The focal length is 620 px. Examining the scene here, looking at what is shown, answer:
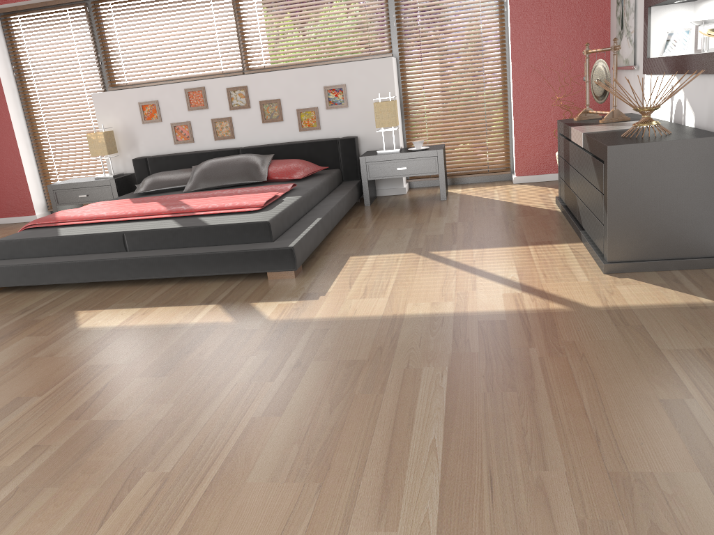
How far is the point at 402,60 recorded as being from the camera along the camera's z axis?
221 inches

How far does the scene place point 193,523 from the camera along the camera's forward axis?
153 cm

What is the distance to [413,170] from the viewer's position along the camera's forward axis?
16.9ft

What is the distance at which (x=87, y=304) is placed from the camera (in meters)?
3.42

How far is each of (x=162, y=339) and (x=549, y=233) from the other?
92.6 inches

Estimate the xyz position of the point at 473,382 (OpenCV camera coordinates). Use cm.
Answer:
(39, 38, 207)

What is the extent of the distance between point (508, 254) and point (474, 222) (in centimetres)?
87

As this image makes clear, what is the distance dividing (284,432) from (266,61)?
4664mm

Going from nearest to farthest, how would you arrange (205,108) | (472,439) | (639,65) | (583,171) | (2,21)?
(472,439), (583,171), (639,65), (205,108), (2,21)

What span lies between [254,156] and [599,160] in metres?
2.98

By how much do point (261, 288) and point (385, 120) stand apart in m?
2.43

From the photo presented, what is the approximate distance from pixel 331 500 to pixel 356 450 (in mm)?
222

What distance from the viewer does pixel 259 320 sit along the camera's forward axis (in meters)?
2.87

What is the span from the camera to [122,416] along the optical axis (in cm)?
211

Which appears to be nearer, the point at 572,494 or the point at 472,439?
the point at 572,494

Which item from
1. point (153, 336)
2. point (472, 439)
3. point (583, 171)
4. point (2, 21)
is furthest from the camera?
point (2, 21)

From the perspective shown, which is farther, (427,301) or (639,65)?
(639,65)

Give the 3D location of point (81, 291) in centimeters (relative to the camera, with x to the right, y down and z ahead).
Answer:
(-164, 14, 368)

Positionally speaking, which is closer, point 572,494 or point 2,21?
point 572,494

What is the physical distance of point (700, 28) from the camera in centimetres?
381

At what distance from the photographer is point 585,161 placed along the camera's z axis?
11.2 feet

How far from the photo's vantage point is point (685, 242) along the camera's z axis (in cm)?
288

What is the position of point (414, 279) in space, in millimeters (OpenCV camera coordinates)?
(298, 63, 3205)
